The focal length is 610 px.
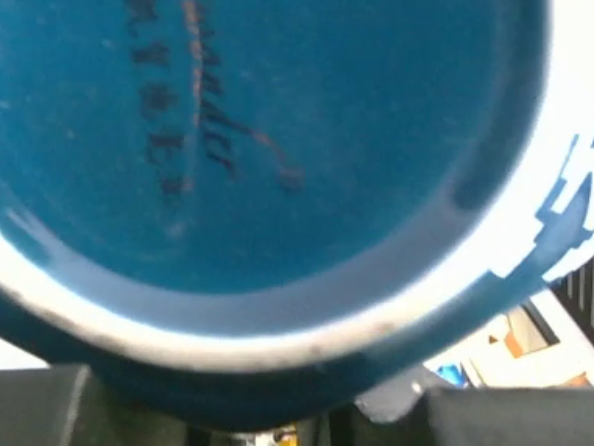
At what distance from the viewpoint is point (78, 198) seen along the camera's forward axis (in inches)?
2.91

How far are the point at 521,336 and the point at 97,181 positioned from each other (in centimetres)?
435.8

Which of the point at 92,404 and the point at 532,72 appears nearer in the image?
the point at 92,404

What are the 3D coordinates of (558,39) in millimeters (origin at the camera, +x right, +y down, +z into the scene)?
(29, -20, 67)

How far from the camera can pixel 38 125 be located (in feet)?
0.243

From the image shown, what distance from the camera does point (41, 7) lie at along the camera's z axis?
0.072 metres

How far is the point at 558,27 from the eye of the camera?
67 mm

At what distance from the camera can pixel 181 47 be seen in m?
0.073

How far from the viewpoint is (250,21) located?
0.072 metres

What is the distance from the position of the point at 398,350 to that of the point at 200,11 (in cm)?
4.6

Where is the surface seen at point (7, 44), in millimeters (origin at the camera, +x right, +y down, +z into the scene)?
(-35, -21, 71)

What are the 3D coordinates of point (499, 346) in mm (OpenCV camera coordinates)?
(1336, 816, 4062)

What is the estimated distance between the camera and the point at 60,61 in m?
0.073

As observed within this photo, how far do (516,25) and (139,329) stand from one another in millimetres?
54

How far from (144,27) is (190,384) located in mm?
42

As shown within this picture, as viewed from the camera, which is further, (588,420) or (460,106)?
(460,106)

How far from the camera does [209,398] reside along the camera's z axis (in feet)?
0.212

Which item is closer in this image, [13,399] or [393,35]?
[13,399]

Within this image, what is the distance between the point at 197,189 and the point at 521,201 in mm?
38

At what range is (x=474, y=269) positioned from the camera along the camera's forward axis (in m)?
0.067
